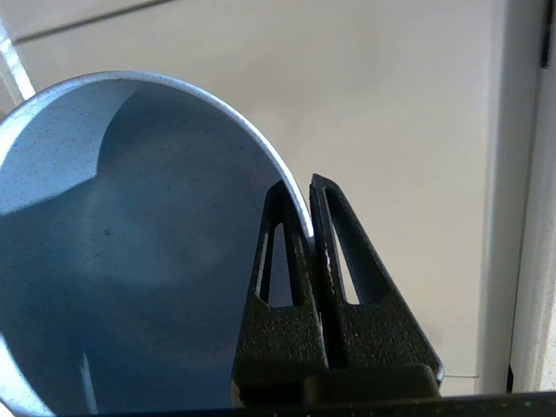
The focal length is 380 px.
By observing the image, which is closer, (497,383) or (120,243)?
(120,243)

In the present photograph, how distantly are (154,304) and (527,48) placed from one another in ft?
0.722

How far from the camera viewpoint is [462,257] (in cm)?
24.7

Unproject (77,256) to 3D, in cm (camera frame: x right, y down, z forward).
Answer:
(-8.8, 2.1, 16.2)

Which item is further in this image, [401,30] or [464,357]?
[464,357]

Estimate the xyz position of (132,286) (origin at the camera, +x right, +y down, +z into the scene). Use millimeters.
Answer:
(-67, 36, 170)

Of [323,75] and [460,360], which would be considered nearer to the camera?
[323,75]

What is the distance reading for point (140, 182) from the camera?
16.2 centimetres

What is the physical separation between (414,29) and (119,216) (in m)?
0.172

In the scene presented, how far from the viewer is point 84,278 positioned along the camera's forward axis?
163 millimetres

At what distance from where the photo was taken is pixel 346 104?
0.217 meters

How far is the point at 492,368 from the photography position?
285 mm

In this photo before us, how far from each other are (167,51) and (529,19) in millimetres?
192

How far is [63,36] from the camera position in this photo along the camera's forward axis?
0.755 feet

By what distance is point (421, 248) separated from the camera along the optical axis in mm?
250

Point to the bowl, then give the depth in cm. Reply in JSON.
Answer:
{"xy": [108, 249], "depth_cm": 16.7}

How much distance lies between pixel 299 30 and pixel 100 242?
14.9 centimetres

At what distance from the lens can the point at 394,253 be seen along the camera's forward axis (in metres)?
0.256
